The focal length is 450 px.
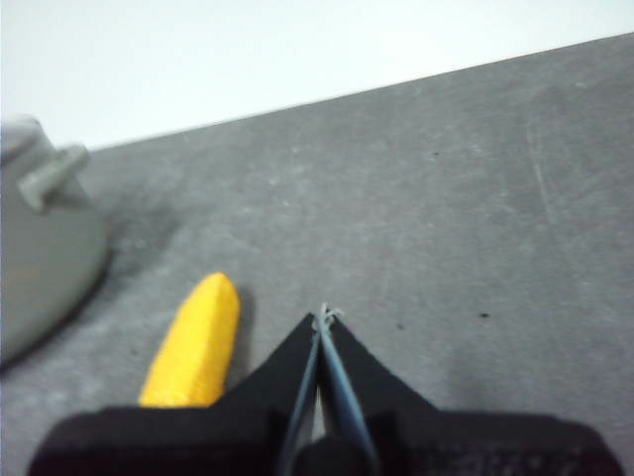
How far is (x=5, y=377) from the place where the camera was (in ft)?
1.12

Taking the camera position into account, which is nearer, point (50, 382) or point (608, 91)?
point (50, 382)

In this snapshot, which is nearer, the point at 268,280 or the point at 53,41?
the point at 268,280

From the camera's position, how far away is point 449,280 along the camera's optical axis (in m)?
0.31

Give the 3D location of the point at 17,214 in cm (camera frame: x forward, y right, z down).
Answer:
(32.4, -22.2, -1.6)

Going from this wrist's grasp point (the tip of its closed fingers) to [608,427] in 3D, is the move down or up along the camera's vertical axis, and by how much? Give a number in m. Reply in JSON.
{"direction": "down", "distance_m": 0.063}

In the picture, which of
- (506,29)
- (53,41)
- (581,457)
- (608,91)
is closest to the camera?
(581,457)

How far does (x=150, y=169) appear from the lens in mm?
658

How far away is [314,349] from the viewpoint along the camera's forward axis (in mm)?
104

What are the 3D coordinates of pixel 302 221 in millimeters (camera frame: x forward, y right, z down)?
(429, -22, -14)

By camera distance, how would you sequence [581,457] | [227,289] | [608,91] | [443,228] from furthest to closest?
[608,91] > [443,228] > [227,289] > [581,457]

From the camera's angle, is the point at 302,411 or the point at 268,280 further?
the point at 268,280

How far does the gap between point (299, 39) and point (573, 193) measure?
1.550 ft

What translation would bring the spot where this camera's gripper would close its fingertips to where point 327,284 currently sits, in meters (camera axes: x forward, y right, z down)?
(0.209, 0.002, 0.011)

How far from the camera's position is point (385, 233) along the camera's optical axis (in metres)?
0.38

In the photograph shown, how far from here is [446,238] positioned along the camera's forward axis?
0.35 metres

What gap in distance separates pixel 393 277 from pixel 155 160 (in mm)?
492

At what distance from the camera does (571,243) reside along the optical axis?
316mm

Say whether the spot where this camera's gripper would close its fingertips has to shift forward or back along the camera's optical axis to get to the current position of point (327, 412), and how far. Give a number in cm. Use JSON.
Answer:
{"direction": "back", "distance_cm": 2.3}

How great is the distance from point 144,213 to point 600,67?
59.3 cm

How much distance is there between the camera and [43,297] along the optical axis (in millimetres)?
344

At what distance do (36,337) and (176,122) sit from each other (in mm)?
505

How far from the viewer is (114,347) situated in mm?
342

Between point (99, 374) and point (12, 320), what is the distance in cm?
7.6

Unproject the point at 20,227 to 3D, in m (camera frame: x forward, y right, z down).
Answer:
(0.328, -0.223, -0.007)

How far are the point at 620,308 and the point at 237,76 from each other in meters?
0.63

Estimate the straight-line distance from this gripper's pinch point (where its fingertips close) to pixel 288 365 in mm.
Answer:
40
